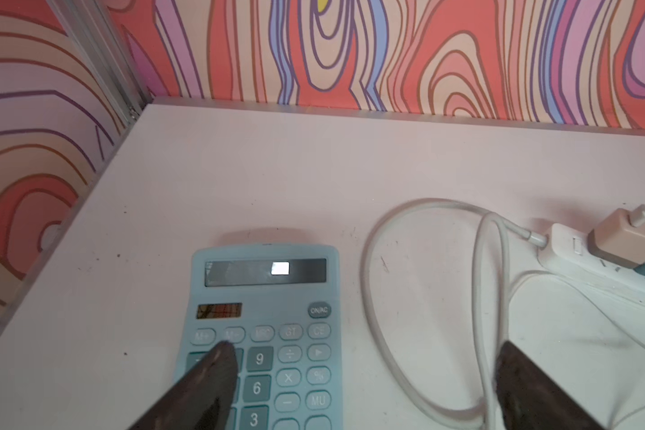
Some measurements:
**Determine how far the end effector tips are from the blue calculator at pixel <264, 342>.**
around 6.2 inches

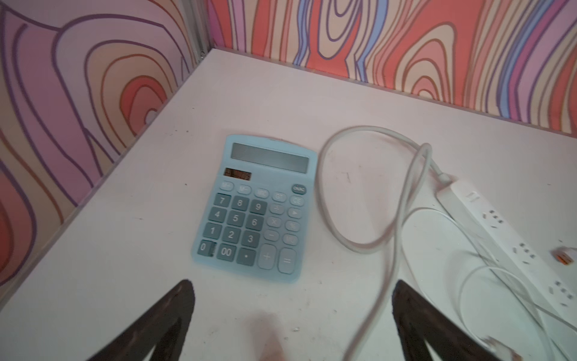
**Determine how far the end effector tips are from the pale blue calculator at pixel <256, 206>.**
around 5.6 inches

